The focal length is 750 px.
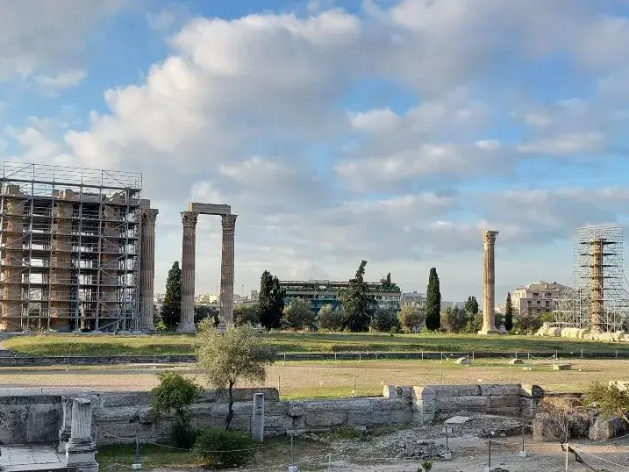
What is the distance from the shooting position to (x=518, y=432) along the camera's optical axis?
18.1 metres

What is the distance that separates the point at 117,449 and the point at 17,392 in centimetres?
694

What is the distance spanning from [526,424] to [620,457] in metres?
3.65

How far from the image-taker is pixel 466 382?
25.3 metres

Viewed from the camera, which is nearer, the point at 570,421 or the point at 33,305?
the point at 570,421

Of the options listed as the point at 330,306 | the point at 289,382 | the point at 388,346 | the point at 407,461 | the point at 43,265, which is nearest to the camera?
the point at 407,461

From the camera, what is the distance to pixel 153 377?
26911 mm

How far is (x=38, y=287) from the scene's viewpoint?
1864 inches

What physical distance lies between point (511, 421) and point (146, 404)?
29.3 feet

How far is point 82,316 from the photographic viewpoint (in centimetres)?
4677

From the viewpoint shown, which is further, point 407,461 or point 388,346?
point 388,346

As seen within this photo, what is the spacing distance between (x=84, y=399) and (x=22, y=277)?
115 ft

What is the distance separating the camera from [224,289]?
51.3m

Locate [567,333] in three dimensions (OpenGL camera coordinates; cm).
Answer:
(2148, -832, -6283)

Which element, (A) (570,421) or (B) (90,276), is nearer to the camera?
(A) (570,421)

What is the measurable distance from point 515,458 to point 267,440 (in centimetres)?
580

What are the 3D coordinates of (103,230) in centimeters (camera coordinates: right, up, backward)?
(-1357, 37, -4858)

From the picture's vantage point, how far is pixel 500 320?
74.5 m

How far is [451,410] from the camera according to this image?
19.7 meters

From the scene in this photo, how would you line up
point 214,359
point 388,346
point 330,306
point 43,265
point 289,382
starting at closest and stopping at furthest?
point 214,359 → point 289,382 → point 388,346 → point 43,265 → point 330,306

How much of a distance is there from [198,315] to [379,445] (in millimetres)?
62647

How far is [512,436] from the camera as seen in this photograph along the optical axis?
17793mm

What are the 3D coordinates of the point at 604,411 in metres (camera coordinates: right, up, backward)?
(6.89, -4.17, -17.50)
